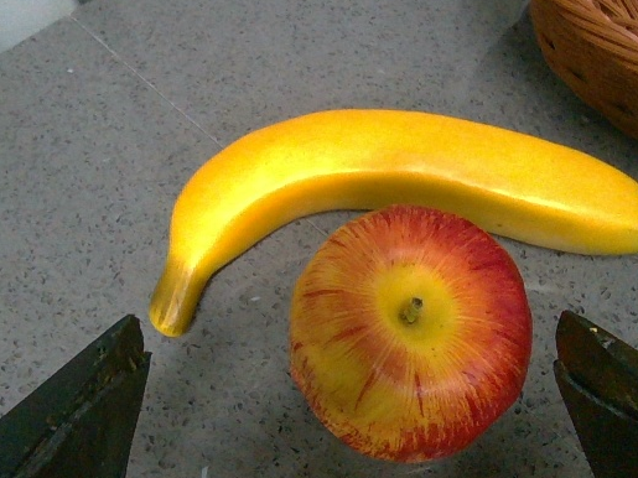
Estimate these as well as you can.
Operator: If the red-yellow apple and the long curved yellow banana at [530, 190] exchange spots in this image, where does the red-yellow apple sit relative to the long curved yellow banana, right or left?
Robot: right
Operator: If fog creeps into the image from the bottom edge, which of the red-yellow apple or the long curved yellow banana is swallowed first?
Robot: the red-yellow apple
Operator: On a centred gripper, which side is a bumper pad against the long curved yellow banana least needed, left or right?
Robot: left
